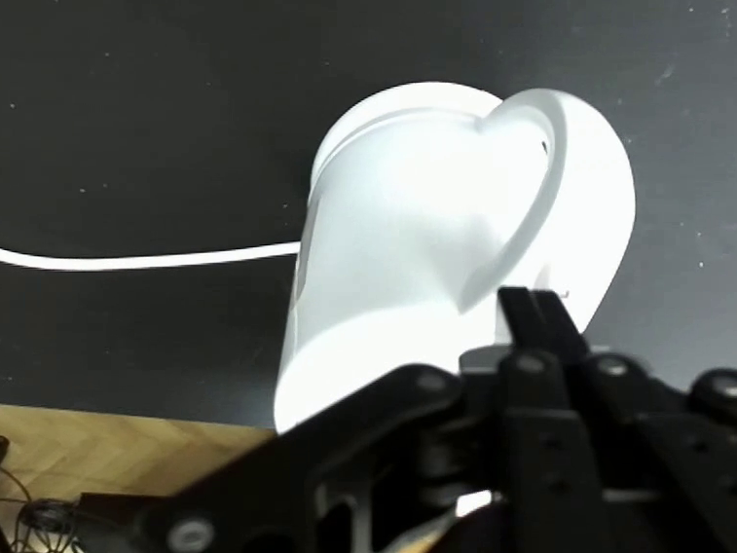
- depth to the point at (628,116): 38.1cm
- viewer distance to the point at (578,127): 25.3cm
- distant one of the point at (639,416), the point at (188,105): the point at (188,105)
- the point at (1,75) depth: 39.1cm
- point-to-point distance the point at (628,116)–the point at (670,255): 10.7cm
